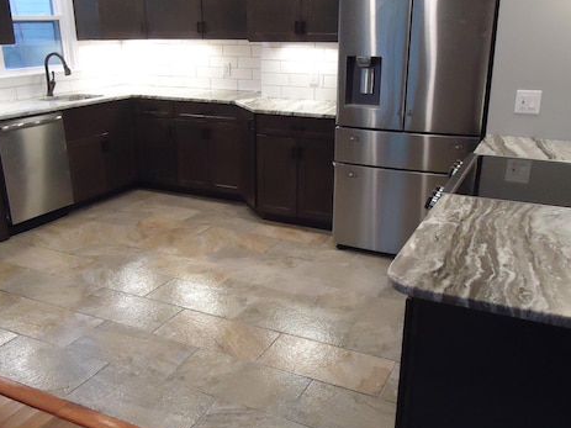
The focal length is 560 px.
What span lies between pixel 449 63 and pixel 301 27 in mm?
1312

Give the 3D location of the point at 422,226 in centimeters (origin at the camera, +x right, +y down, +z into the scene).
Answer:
(43, 4, 175)

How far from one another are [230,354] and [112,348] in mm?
572

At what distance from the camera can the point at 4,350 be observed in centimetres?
263

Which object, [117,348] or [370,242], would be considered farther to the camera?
[370,242]

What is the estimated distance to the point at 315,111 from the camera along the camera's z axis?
13.2ft

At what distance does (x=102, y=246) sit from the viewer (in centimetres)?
392

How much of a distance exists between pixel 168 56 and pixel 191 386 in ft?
12.5

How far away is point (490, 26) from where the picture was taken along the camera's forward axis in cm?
311

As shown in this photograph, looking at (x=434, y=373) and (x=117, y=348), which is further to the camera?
(x=117, y=348)

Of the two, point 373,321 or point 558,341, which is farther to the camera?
point 373,321

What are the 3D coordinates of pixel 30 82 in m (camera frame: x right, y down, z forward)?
(-2.13, -1.10, 4.67)

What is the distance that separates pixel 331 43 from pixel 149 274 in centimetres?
230

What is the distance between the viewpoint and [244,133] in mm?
4490

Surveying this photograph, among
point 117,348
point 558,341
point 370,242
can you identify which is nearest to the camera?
point 558,341

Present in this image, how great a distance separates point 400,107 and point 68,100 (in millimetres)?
2784

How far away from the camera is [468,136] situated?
3.33m

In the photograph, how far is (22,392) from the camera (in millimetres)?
2321

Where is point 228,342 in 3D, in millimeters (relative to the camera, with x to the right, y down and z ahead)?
(-278, 629, 2721)

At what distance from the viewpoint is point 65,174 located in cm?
439

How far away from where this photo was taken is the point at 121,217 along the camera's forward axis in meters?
4.51

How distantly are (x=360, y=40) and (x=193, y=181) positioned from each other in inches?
85.6

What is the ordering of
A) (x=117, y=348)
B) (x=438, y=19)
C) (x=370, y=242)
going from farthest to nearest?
1. (x=370, y=242)
2. (x=438, y=19)
3. (x=117, y=348)
